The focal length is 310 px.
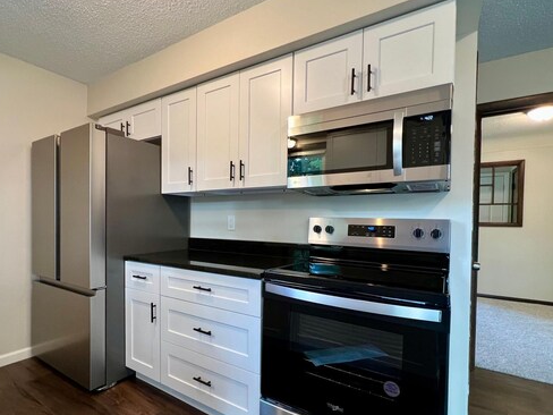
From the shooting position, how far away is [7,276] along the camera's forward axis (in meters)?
2.28

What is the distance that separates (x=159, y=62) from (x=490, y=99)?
99.8 inches

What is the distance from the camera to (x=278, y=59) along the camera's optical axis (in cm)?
191

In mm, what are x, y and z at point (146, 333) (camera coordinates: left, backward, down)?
(882, -1990, 856)

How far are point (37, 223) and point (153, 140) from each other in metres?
1.15

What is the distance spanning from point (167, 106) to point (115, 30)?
1.86 ft

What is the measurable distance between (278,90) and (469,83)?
3.26ft

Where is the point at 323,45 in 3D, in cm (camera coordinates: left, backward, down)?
(-25, -177, -88)

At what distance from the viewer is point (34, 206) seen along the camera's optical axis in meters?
2.40

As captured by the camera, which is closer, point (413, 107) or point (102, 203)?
point (413, 107)

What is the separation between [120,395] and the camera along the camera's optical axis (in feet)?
6.32

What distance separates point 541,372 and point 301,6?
3198 millimetres

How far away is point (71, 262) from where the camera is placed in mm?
2036

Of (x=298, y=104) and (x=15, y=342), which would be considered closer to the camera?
(x=298, y=104)

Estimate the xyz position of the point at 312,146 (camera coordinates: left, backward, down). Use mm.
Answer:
(-188, -1748, -328)

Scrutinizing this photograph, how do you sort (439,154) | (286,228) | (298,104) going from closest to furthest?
(439,154)
(298,104)
(286,228)

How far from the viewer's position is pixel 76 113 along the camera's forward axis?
2818 millimetres

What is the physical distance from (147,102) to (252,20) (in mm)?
1119

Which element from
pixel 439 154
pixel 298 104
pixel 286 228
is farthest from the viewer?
pixel 286 228

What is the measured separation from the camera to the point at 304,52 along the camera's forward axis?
1825mm

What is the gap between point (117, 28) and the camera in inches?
82.2

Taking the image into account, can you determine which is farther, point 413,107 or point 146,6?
point 146,6

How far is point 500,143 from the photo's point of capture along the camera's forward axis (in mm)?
4842
